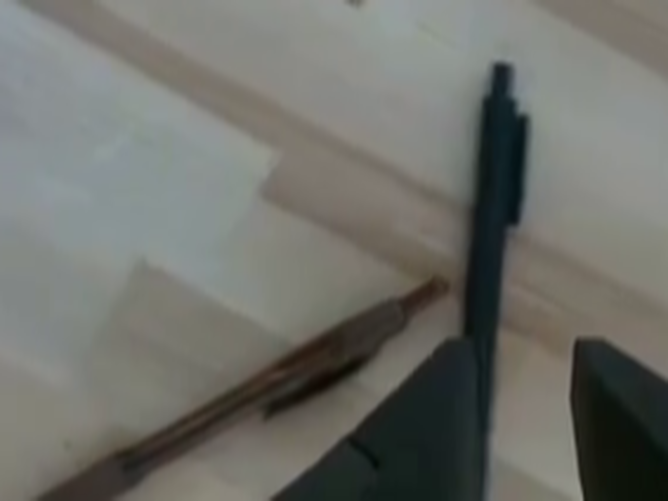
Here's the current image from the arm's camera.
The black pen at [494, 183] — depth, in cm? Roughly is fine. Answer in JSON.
{"estimate_cm": 20}

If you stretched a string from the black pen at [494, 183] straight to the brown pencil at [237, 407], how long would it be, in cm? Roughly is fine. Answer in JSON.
{"estimate_cm": 9}

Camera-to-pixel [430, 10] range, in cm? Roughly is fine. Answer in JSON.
{"estimate_cm": 21}

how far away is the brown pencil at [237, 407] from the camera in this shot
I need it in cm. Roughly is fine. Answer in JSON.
{"estimate_cm": 22}

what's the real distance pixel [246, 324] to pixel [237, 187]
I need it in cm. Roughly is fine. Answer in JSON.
{"estimate_cm": 4}

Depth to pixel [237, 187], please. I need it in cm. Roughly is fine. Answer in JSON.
{"estimate_cm": 22}

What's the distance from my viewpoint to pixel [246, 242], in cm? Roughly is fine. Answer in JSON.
{"estimate_cm": 22}

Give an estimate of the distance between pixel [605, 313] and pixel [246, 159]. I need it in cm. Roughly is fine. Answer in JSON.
{"estimate_cm": 11}

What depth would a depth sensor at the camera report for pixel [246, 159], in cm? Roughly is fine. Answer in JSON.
{"estimate_cm": 22}

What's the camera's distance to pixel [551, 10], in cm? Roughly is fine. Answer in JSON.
{"estimate_cm": 20}

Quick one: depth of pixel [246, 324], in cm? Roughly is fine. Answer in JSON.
{"estimate_cm": 22}

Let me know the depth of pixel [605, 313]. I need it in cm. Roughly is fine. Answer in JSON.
{"estimate_cm": 20}

